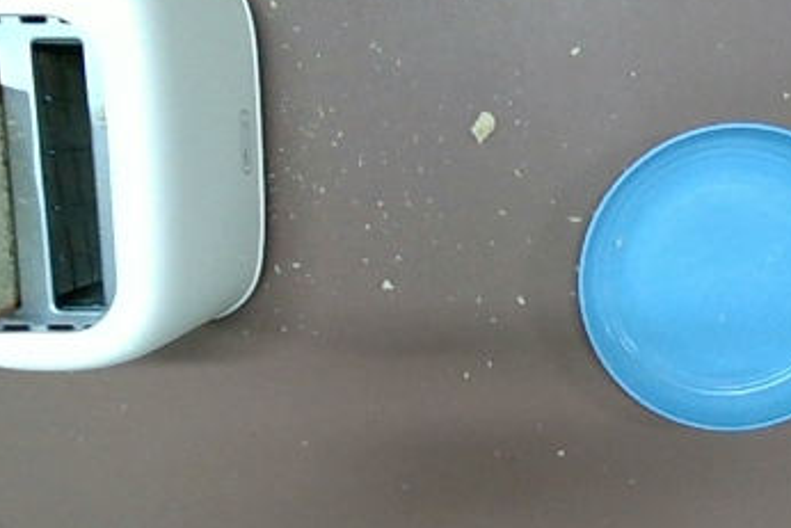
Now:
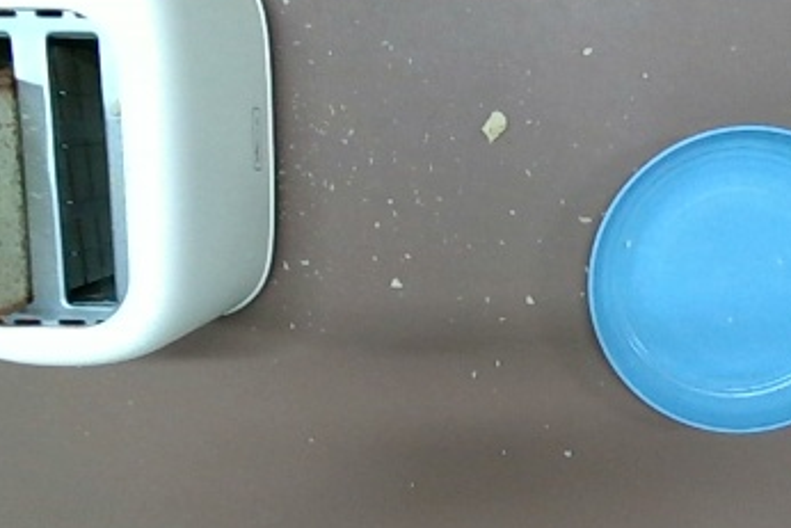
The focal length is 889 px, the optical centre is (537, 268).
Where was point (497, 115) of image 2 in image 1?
[485, 116]
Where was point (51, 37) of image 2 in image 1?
[36, 43]
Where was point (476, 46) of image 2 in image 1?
[464, 47]
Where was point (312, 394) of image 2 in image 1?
[304, 396]
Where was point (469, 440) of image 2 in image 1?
[462, 440]
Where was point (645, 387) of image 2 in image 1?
[637, 386]
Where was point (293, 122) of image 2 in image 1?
[282, 125]
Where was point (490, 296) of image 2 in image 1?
[481, 296]
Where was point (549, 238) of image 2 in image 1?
[540, 238]
